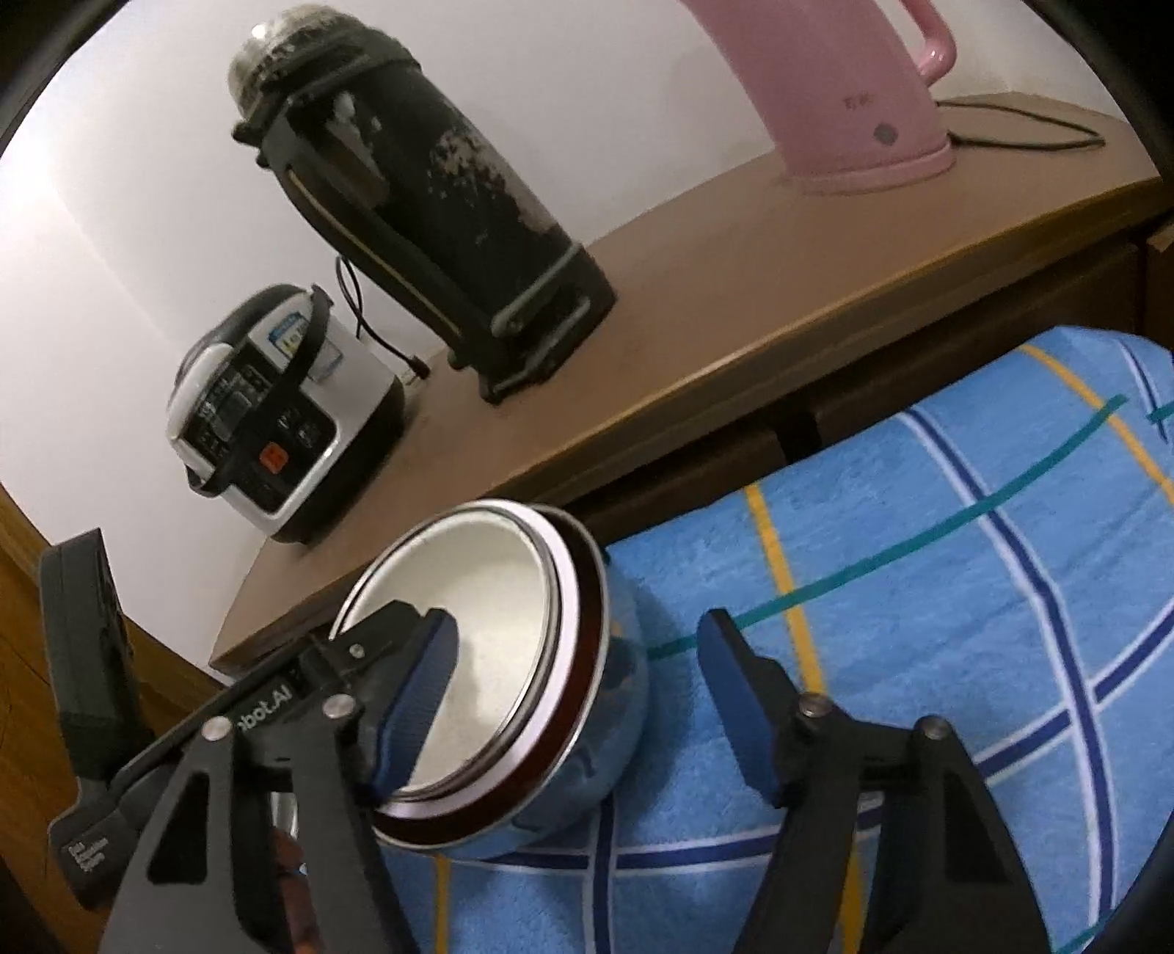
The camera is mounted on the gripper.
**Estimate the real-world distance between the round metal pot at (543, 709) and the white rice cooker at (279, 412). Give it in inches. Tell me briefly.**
roughly 12.7 inches

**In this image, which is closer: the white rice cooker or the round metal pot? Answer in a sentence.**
The round metal pot is nearer.

